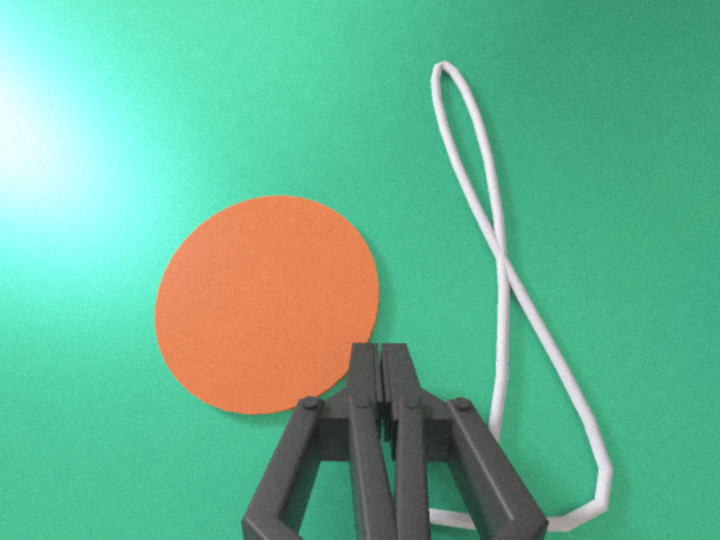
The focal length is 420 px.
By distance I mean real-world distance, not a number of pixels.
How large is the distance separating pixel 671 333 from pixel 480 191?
0.094 m

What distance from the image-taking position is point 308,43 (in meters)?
0.242

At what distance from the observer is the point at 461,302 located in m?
0.177

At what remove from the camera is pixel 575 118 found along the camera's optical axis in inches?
8.11

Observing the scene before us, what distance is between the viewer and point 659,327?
0.166 meters

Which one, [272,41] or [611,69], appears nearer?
[611,69]

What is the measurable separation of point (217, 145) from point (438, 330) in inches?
5.77

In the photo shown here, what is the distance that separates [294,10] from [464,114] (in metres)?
0.126

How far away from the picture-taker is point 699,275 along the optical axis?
6.78 inches

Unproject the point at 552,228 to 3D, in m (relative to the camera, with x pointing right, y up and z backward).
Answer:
(0.085, 0.018, -0.186)

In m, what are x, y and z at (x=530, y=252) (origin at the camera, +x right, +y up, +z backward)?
(0.073, 0.008, -0.183)

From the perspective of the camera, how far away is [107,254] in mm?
203

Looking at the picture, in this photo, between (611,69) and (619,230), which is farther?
(611,69)

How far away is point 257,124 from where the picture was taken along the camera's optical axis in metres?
0.224

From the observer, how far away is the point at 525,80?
8.56 inches

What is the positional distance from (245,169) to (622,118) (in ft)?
0.607

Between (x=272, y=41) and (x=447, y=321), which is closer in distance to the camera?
(x=447, y=321)
